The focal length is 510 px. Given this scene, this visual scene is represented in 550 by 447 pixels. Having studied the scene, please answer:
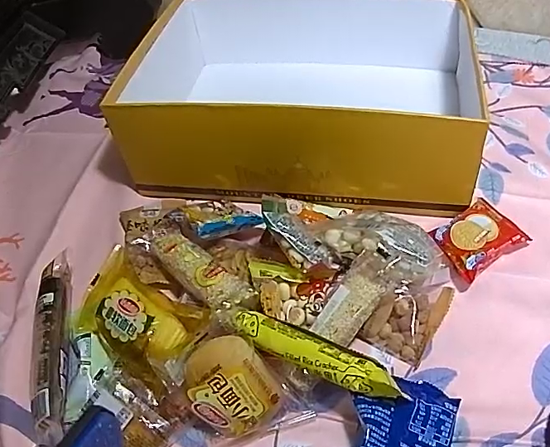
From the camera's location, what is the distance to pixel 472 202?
454 millimetres

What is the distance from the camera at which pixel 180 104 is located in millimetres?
400

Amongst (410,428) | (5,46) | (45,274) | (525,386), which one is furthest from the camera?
(5,46)

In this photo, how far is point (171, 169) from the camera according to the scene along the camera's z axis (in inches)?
18.44

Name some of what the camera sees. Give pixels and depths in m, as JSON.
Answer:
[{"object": "red packet", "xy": [479, 239], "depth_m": 0.402}, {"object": "pink patterned cloth", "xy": [541, 318], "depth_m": 0.373}]

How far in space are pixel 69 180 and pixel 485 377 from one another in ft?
1.547

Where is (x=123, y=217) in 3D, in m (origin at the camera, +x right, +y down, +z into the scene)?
(-0.149, -0.007, 0.484)

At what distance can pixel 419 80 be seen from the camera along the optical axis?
22.42 inches

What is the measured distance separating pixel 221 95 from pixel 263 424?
387 mm

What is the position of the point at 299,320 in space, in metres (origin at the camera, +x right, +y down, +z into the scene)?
(0.018, 0.074, 0.383)

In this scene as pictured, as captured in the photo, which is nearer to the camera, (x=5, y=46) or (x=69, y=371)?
(x=69, y=371)

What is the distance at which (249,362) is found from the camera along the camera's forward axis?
335mm

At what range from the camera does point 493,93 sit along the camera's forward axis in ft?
1.807

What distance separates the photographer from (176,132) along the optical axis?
42.6 centimetres

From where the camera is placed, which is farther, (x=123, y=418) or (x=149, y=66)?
(x=149, y=66)

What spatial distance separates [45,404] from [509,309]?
0.381m

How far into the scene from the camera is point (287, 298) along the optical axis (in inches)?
15.58

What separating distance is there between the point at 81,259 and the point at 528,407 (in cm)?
41.5
